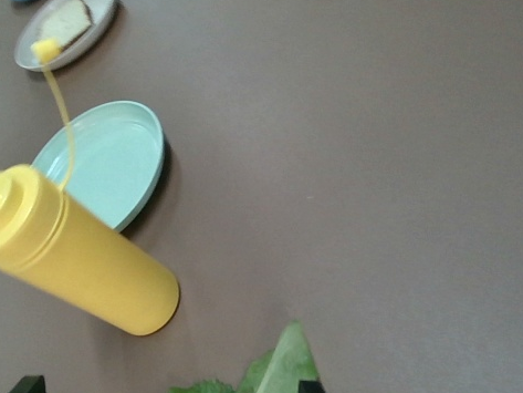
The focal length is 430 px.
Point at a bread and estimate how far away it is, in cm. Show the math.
Pixel: (66, 23)
Edge pixels: (49, 38), (86, 6)
Span in the image = sqrt((86 - 49)^2 + (38 - 6)^2) = 49 px
Actual span ≈ 7.9 cm
Distance from the camera = focal length * actual span / span in the image = 430 * 7.9 / 49 = 69.3 cm
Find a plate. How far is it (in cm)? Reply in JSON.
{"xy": [118, 136], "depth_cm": 49.6}
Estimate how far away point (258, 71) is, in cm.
45.2
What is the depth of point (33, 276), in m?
0.262
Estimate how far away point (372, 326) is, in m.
0.283
